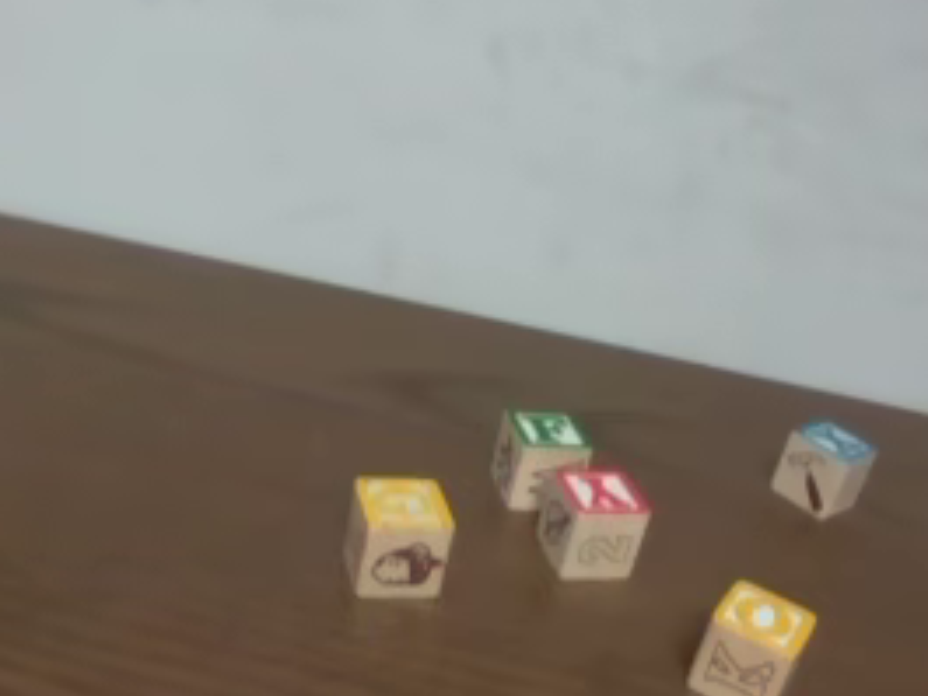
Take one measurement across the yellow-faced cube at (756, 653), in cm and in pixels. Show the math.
Physical span: about 2.9 cm
Endpoints: (709, 630), (791, 671)
Apparent span = sqrt((791 - 709)^2 + (671 - 630)^2) = 92 px
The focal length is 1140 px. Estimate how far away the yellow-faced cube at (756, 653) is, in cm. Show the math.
Depth = focal length * physical span / apparent span = 1140 * 2.9 / 92 = 35.9 cm
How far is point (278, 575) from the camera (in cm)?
39.1
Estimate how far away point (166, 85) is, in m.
0.559
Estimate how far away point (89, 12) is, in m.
0.543
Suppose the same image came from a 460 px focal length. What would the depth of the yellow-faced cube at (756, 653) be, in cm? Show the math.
Depth = focal length * physical span / apparent span = 460 * 2.9 / 92 = 14.5 cm
